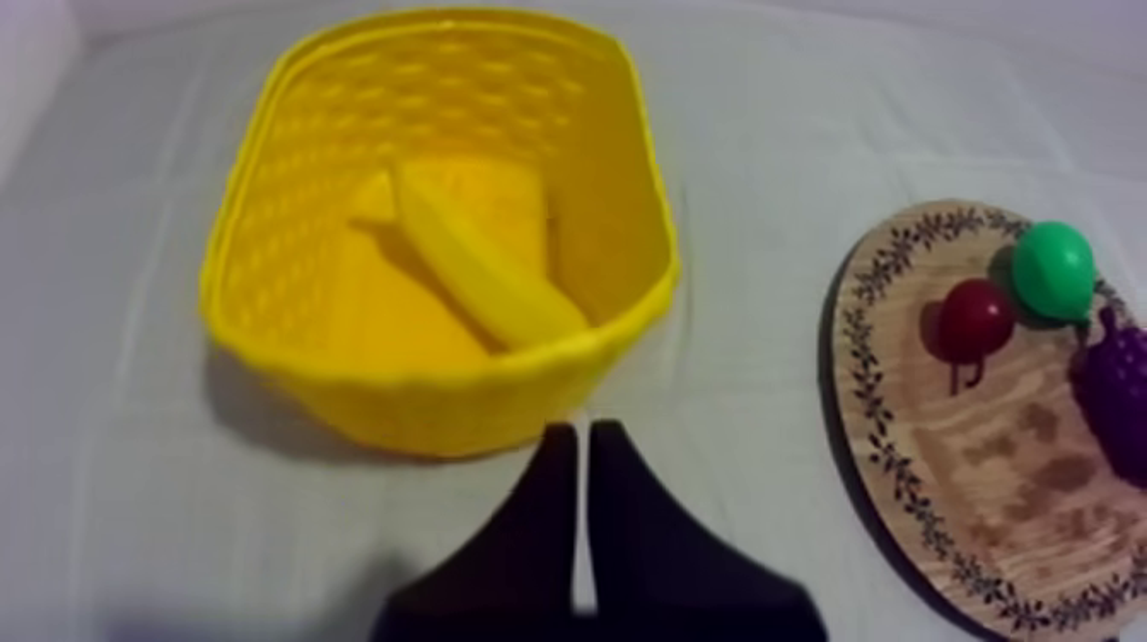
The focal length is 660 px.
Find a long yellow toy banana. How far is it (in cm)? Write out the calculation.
Location: (523, 311)
Opposite edges: (447, 287), (489, 240)
Span in pixels = sqrt((489 - 447)^2 + (287 - 240)^2) = 63 px
Physical span ≈ 3.4 cm
Depth = focal length * physical span / span in pixels = 660 * 3.4 / 63 = 35.6 cm
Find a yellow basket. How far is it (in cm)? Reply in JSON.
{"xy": [475, 81], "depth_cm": 38.2}
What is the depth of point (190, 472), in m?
0.31
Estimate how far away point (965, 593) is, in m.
0.29
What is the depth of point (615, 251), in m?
0.33
